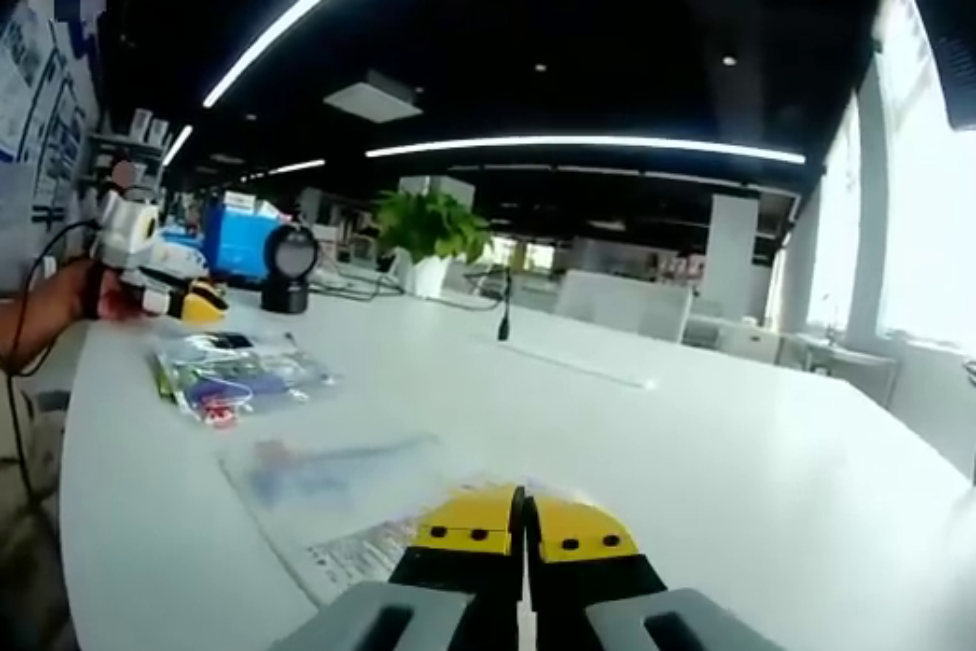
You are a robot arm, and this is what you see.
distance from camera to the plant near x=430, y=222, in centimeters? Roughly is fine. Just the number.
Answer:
103
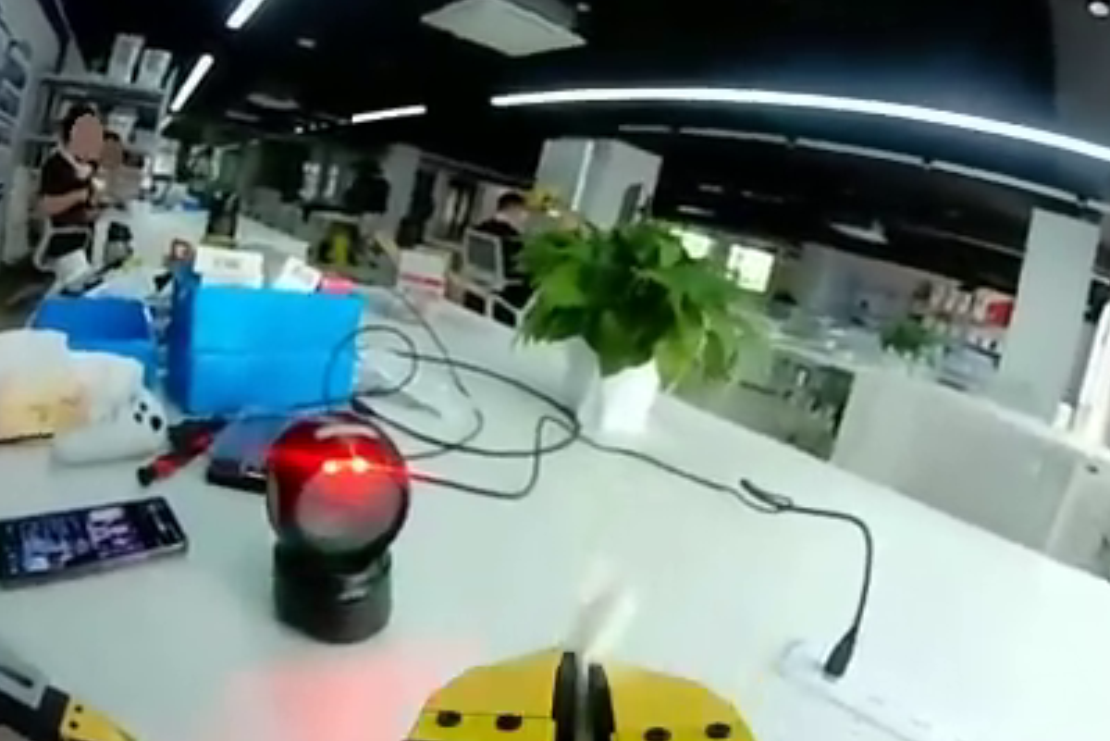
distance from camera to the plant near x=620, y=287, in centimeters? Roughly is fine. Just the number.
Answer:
79
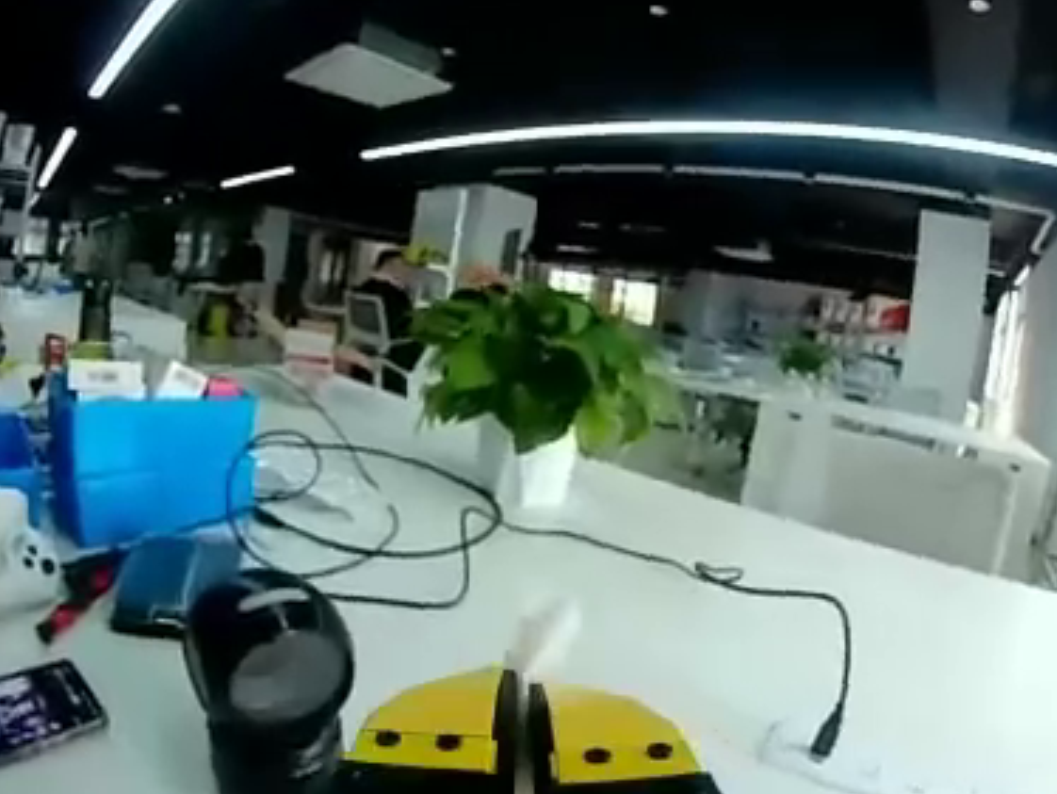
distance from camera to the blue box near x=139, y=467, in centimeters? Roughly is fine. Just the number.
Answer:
49
